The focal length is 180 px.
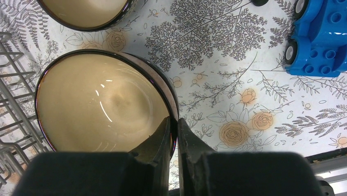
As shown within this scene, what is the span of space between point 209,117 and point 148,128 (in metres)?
0.091

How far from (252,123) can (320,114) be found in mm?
81

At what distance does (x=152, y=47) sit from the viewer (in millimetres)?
227

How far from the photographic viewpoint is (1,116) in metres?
0.292

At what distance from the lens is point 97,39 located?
235mm

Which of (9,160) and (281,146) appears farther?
(9,160)

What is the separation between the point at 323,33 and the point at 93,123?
24.6 centimetres

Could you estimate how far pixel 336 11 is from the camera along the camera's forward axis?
157 millimetres

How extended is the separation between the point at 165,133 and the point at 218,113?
150mm

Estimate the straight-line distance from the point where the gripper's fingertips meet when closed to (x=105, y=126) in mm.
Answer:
90

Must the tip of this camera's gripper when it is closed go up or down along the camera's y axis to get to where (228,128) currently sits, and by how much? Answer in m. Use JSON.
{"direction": "down", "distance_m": 0.021}

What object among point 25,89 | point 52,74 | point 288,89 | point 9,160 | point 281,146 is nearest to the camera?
point 52,74

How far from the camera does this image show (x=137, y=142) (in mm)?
196

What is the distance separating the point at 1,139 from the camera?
1.010 feet

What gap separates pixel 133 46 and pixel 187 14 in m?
0.079

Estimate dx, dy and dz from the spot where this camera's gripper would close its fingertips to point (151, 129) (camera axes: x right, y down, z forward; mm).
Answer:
(-25, 14, 42)

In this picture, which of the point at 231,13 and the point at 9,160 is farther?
the point at 9,160

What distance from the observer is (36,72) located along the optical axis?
0.261 m

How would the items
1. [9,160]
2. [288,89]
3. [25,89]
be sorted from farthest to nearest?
[9,160] → [25,89] → [288,89]

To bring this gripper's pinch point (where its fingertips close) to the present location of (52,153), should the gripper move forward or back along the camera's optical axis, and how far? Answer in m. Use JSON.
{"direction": "back", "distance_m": 0.115}

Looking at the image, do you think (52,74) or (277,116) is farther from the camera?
(277,116)

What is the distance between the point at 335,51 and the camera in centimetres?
18.2

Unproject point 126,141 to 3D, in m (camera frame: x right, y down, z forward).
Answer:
(-0.055, 0.047, 0.199)

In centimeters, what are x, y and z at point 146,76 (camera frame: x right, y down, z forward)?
(-2.1, -1.7, 13.1)

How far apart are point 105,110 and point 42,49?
15.0cm

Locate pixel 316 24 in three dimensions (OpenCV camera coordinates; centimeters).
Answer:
(13.6, -7.3, 16.8)

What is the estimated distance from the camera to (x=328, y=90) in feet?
0.694
